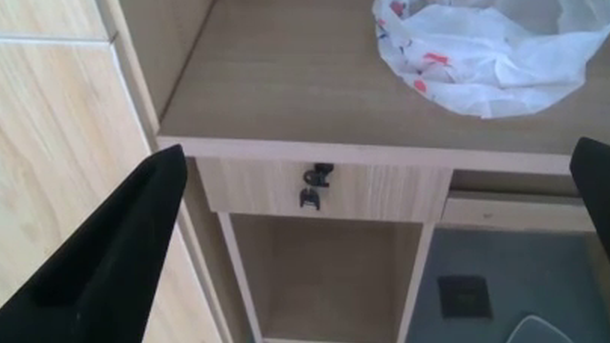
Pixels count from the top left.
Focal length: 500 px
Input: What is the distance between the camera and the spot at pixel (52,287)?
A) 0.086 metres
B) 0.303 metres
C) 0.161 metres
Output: A
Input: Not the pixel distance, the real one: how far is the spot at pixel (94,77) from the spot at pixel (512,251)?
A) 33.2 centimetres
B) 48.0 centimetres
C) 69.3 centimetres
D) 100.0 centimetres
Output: D
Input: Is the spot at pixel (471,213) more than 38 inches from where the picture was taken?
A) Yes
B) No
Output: B
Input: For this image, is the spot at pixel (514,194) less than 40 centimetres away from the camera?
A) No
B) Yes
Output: A
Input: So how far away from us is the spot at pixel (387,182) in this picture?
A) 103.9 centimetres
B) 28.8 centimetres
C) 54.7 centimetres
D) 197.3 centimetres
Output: C
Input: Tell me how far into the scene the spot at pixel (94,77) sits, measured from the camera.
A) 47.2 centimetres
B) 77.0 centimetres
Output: A
